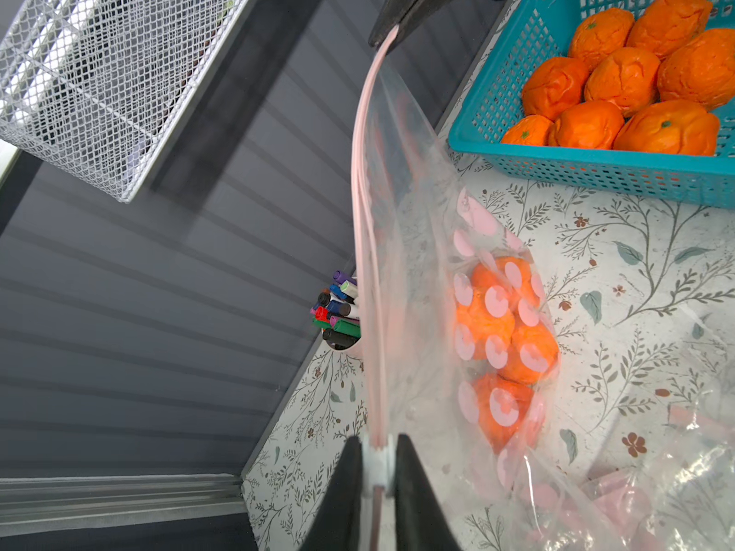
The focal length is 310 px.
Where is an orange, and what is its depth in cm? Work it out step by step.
Pixel: (704, 73)
Edge pixels: (686, 44), (726, 103)
Span in pixels = √((726 - 686)² + (103 - 44)²) = 71 px
True span ≈ 6.3 cm
Distance from the camera = focal length · true span / span in pixels = 310 · 6.3 / 71 = 27.5 cm
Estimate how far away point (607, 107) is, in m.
0.320
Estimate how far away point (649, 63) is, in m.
0.314
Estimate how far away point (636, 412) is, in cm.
27.2
